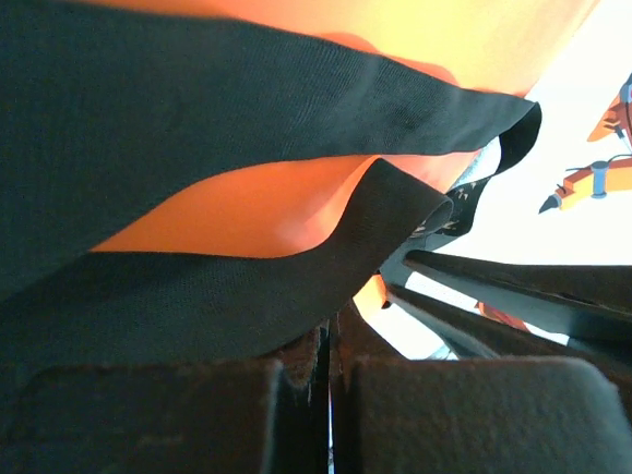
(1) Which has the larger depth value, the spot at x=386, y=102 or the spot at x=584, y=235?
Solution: The spot at x=584, y=235.
